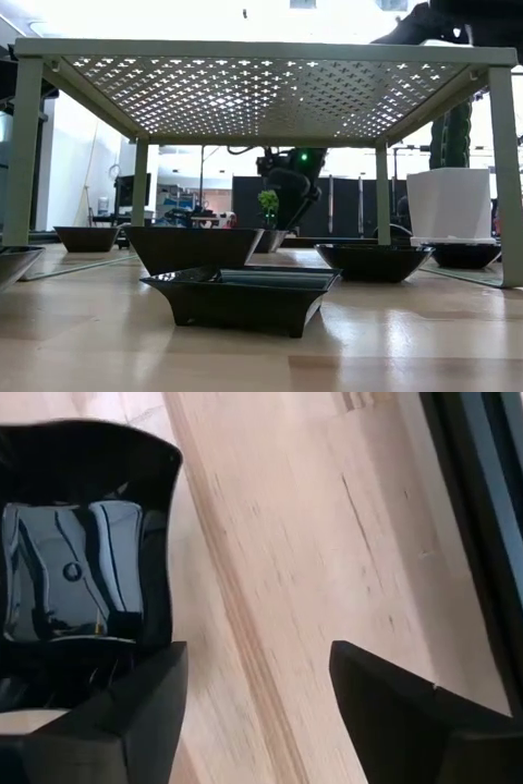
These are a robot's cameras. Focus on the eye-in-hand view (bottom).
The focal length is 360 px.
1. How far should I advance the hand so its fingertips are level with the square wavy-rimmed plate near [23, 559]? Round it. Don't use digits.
Four centimetres.
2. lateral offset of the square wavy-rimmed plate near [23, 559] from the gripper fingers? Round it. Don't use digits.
Left: nine centimetres.
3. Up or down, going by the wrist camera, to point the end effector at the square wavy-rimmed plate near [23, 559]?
Up.
